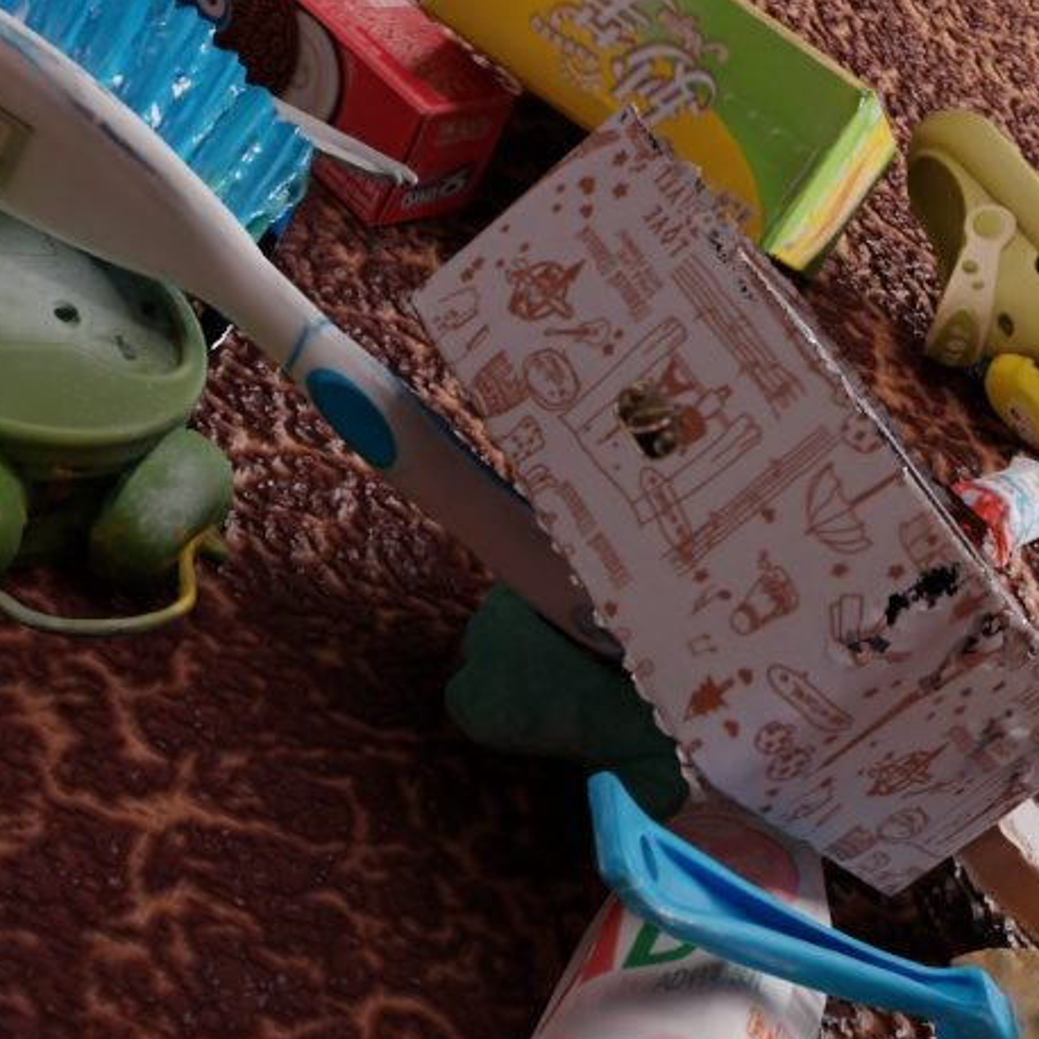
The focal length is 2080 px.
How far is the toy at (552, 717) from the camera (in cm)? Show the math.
Opposite edges: (461, 644), (683, 804)
True span ≈ 7.9 cm
Span in pixels = √((683 - 461)² + (804 - 644)²) = 274 px
Depth = focal length × true span / span in pixels = 2080 × 7.9 / 274 = 60.0 cm
